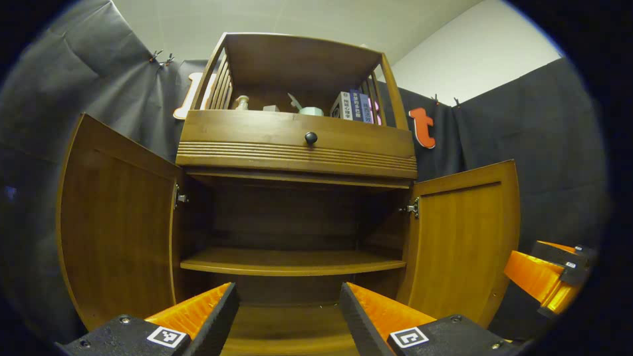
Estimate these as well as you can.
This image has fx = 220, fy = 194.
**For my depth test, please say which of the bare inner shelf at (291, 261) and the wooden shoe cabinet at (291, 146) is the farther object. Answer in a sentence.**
Checking the bare inner shelf at (291, 261) against the wooden shoe cabinet at (291, 146), the farther from the camera turns out to be the bare inner shelf.

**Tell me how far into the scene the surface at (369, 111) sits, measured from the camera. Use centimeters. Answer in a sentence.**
The surface at (369, 111) lies at roughly 74.5 cm from the camera.

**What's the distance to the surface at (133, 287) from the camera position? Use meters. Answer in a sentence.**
The camera sees the surface at (133, 287) at a depth of 0.180 m.

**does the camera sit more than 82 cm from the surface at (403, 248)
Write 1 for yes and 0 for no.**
0

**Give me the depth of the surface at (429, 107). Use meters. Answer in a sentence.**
Measured from the camera, the surface at (429, 107) is 1.132 m away.

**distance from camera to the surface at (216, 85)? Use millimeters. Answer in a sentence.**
The surface at (216, 85) appears at a camera distance of 583 mm.

